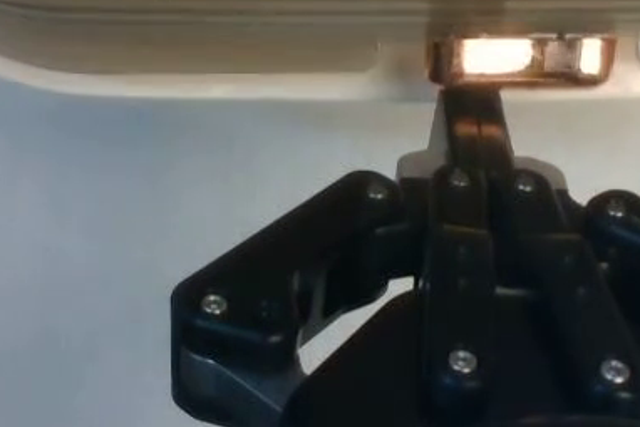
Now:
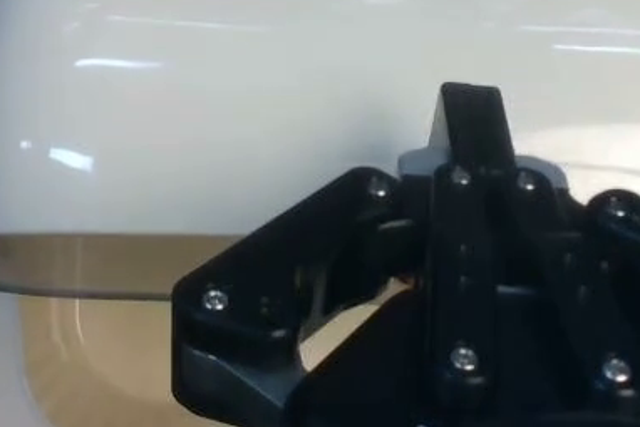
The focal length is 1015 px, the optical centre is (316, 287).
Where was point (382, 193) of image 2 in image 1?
moved
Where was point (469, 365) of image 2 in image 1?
moved
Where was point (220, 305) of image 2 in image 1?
moved
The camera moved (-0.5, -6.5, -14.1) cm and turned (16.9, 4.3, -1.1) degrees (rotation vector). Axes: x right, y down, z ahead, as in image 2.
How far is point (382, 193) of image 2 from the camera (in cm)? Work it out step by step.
Same point in image 1: it moved, so can't triangulate
Estimated depth ≈ 18.5 cm
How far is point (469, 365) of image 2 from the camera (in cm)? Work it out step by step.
Same point in image 1: it moved, so can't triangulate
Estimated depth ≈ 13.6 cm
